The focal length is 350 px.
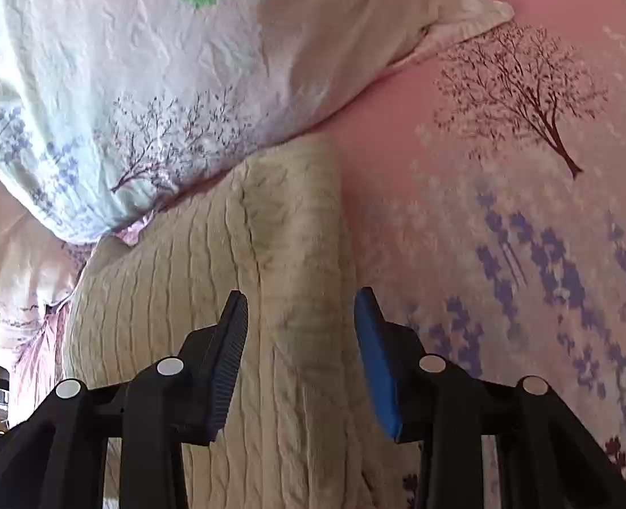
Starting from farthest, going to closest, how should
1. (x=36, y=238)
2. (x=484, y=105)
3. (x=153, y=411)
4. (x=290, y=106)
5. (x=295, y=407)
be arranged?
(x=36, y=238) > (x=290, y=106) > (x=484, y=105) > (x=295, y=407) > (x=153, y=411)

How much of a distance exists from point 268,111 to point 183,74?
0.060m

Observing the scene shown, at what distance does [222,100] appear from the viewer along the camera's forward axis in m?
0.196

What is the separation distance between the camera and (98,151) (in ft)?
0.706

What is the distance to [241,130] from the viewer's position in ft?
0.719

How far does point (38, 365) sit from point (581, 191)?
0.684 m

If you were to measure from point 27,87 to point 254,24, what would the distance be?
0.178 metres

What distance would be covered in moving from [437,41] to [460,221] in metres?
0.136

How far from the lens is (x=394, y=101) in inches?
8.50

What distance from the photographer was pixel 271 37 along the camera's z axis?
0.170 m

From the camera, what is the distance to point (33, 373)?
0.445m

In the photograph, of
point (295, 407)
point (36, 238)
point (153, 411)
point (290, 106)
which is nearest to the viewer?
point (153, 411)

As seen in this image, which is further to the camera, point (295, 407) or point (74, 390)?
point (295, 407)

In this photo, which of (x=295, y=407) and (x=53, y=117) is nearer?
(x=295, y=407)

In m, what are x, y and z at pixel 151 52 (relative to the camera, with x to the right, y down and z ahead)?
(-0.095, -0.115, 0.164)

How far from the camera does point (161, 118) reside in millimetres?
201

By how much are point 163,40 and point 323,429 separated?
0.703 feet

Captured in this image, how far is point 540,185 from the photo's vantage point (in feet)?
0.491

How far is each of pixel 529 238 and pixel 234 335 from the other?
5.46 inches

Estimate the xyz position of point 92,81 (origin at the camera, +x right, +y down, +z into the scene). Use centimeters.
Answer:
(-14.3, -10.7, 17.2)

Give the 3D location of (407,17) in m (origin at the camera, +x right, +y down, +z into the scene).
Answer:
(0.070, -0.168, 0.203)

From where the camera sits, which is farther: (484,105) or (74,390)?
(484,105)

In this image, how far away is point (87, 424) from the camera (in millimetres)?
64
